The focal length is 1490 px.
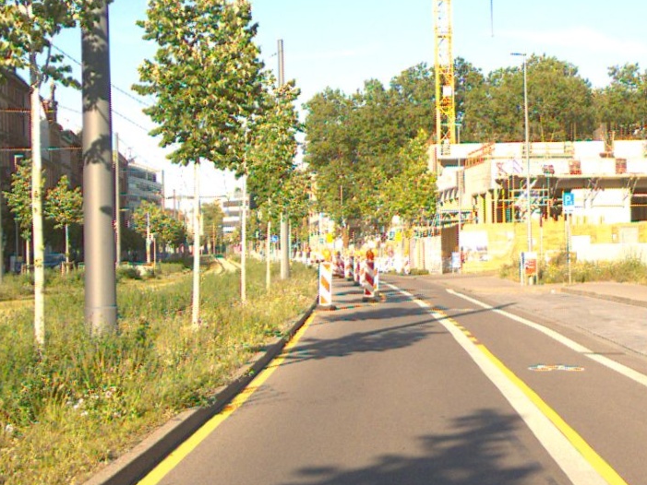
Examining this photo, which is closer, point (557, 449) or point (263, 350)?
point (557, 449)

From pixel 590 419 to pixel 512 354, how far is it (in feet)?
28.3

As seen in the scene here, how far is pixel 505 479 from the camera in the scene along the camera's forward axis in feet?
33.3

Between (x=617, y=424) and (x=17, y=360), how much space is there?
17.4 feet

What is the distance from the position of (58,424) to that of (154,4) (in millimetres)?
14424

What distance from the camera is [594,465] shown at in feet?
35.3

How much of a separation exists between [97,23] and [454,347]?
35.1 ft

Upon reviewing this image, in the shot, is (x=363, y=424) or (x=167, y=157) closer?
(x=363, y=424)

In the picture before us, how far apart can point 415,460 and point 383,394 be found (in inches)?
202

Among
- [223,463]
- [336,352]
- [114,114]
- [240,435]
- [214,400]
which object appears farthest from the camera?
[336,352]

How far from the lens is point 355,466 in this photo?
10.7 metres

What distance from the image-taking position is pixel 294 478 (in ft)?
33.6

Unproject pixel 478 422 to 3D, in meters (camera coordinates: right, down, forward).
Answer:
(1.41, 1.56, 13.44)

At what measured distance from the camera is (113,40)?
1722 centimetres

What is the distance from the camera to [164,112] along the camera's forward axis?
1009 inches

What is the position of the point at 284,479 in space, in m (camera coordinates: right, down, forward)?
(-0.26, 1.53, 10.15)

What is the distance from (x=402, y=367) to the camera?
20.0m

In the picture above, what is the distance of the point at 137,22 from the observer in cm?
2534

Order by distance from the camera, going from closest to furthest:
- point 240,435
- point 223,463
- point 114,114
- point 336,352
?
1. point 223,463
2. point 240,435
3. point 114,114
4. point 336,352

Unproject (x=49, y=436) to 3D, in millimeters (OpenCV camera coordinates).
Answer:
(-2096, 1422, 11654)

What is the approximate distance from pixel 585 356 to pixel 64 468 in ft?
43.8

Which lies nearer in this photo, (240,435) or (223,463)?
(223,463)

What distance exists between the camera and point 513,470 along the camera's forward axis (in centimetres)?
1051
